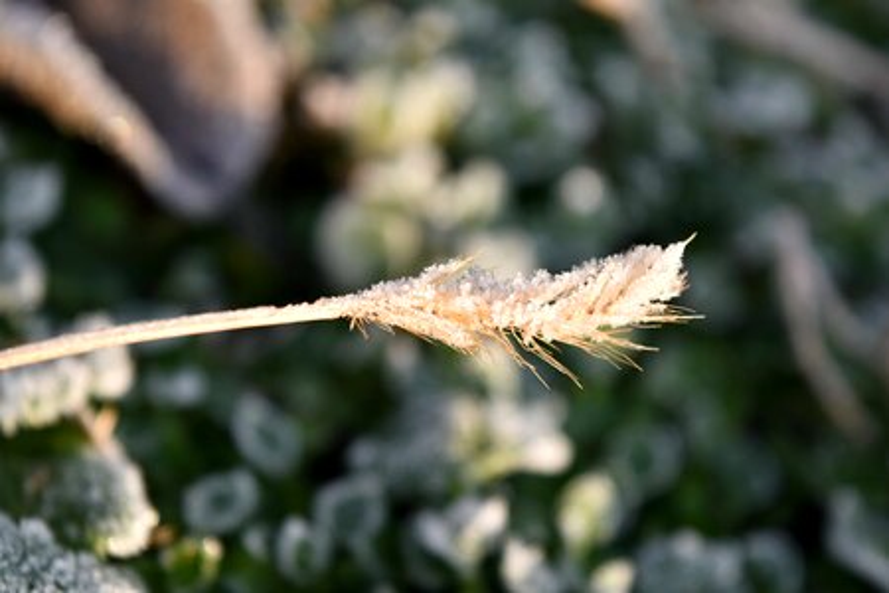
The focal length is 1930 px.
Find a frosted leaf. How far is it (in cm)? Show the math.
Pixel: (97, 503)
Edge pixels: (48, 473), (149, 534)
Apparent span = √((149 − 48)² + (534 − 473)²) = 118 px
True span ≈ 1.8 cm
Depth = focal length × true span / apparent span = 1930 × 1.8 / 118 = 29.4 cm
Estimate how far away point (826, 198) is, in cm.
42.2
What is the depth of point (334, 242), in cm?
37.5
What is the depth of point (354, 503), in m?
0.325
